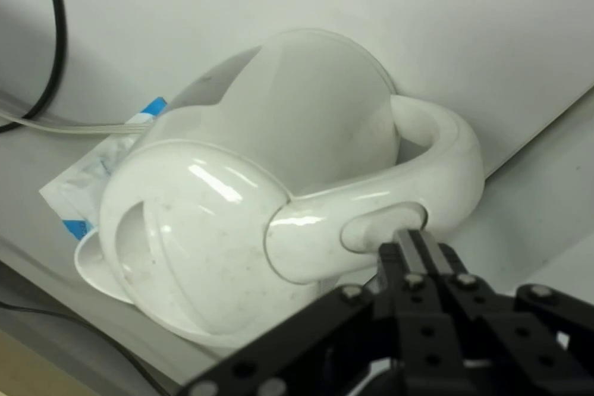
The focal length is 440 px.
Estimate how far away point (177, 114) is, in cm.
20.2
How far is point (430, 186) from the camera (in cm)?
18.0
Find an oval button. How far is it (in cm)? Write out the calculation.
Position in the image: (370, 230)
Opposite edges: (343, 245), (422, 206)
Apparent span = √((422 − 343)² + (245 − 206)²) = 88 px
Physical span ≈ 3.7 cm
Distance from the camera = focal length × physical span ÷ apparent span = 440 × 3.7 ÷ 88 = 18.5 cm
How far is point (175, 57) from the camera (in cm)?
40.0
